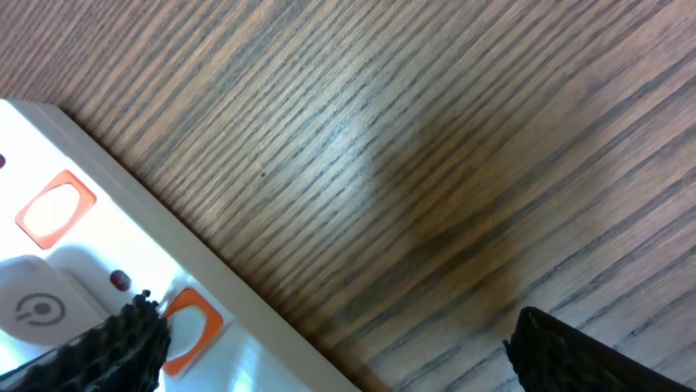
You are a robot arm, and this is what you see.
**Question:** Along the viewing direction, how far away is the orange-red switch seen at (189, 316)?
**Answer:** 4.1 inches

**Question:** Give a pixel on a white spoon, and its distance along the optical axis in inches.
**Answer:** white spoon not found

